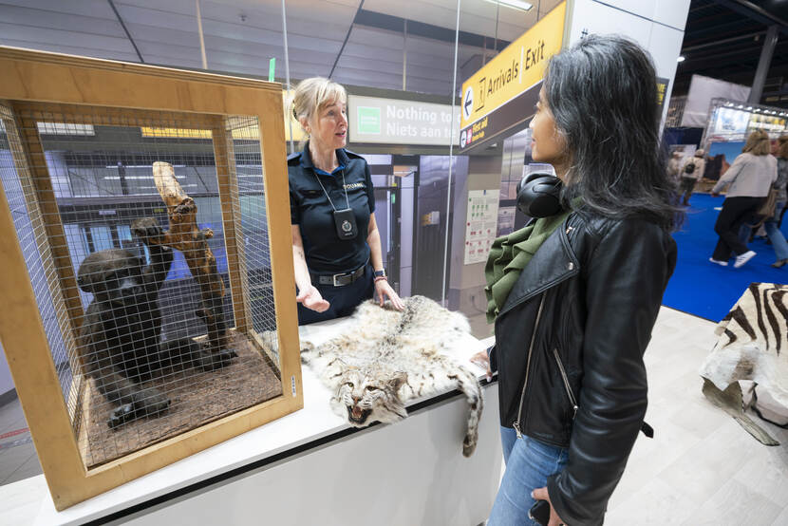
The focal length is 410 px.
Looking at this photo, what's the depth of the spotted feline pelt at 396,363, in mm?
approx. 1108 mm
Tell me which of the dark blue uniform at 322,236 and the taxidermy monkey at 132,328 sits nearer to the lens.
the taxidermy monkey
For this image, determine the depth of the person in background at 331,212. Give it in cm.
approx. 147.4 cm
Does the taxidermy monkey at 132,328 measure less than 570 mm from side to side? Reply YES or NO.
YES
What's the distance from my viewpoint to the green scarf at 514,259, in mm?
approx. 915 mm
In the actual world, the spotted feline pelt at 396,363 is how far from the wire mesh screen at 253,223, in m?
approx. 0.518 m
